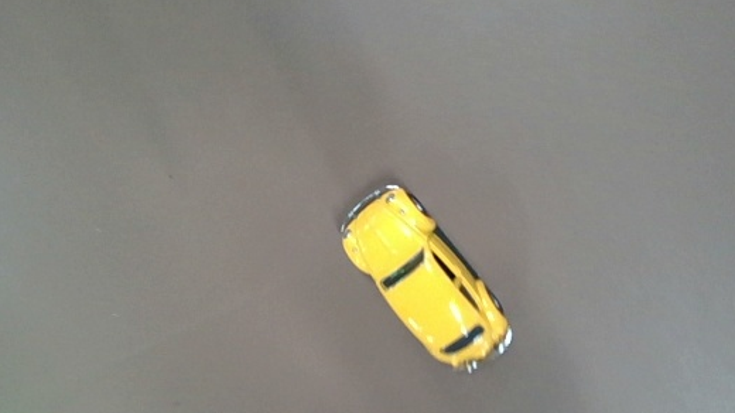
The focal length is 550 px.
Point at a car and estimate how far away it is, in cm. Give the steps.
Pixel: (395, 243)
Endpoints: (359, 200), (490, 357)
Apparent size = √((490 − 359)² + (357 − 200)²) = 204 px
True size ≈ 11.2 cm
Depth = focal length × true size / apparent size = 550 × 11.2 / 204 = 30.2 cm
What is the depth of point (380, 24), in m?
0.279
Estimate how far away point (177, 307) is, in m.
0.351
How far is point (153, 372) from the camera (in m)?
0.369
